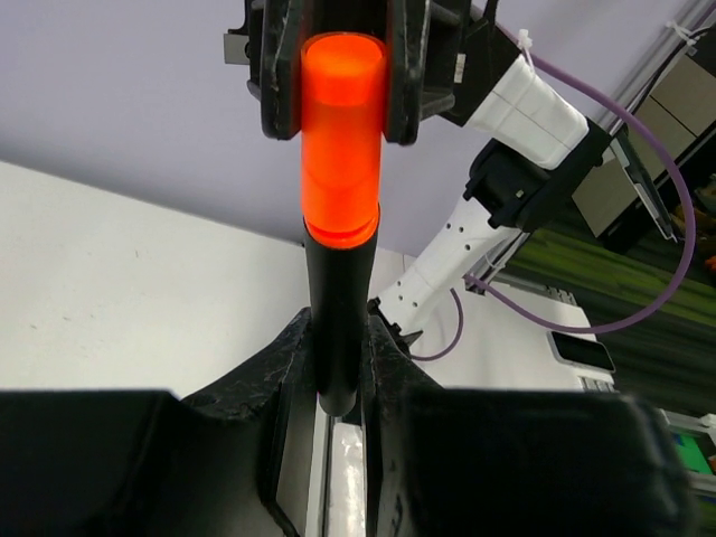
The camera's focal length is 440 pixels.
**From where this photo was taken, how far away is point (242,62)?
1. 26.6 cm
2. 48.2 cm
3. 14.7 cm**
3. 14.7 cm

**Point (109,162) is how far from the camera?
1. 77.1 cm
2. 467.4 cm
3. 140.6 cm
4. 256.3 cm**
1. 77.1 cm

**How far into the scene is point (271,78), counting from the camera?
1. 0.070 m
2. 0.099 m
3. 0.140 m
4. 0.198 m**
1. 0.070 m

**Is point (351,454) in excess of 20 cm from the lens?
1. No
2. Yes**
2. Yes

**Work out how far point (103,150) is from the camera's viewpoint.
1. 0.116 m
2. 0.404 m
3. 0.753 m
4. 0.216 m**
3. 0.753 m

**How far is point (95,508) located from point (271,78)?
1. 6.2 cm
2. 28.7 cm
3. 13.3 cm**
1. 6.2 cm

